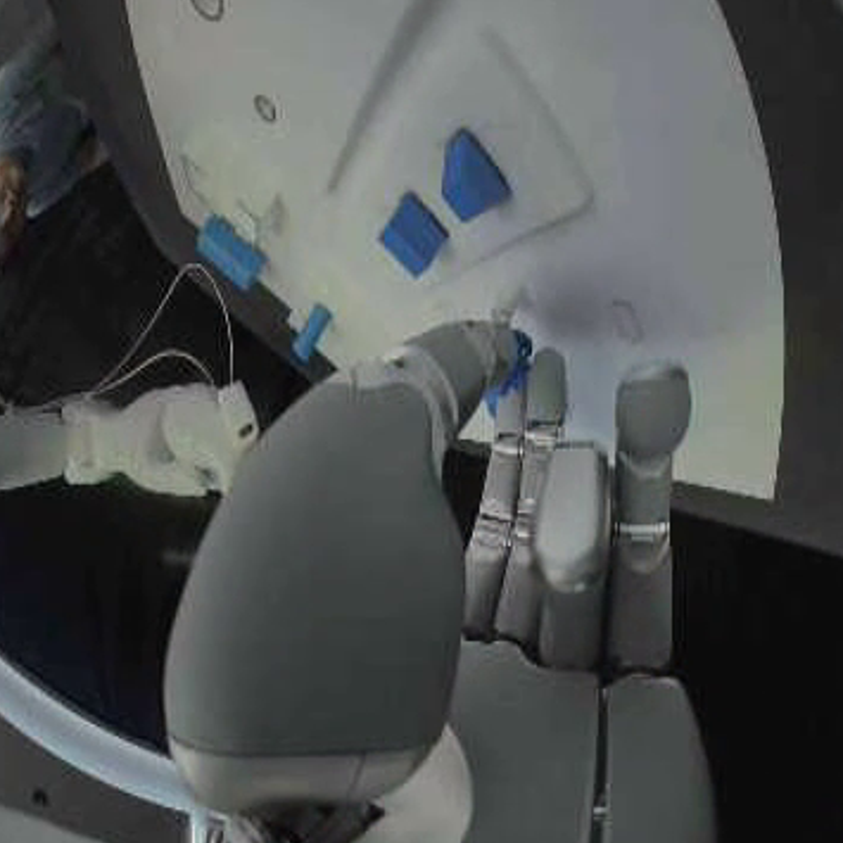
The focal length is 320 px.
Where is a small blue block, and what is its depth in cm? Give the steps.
Location: (412, 236)
Opposite edges: (393, 214), (435, 256)
Span in the image = sqrt((435 - 393)**2 + (256 - 214)**2) = 59 px
Physical span ~ 2.1 cm
Distance from the camera = focal length * physical span / span in the image = 320 * 2.1 / 59 = 11.4 cm
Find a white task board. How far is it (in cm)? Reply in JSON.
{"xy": [587, 160], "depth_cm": 7.3}
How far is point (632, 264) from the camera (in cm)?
9.1
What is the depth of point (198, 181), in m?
0.153
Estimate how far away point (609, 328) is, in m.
0.122
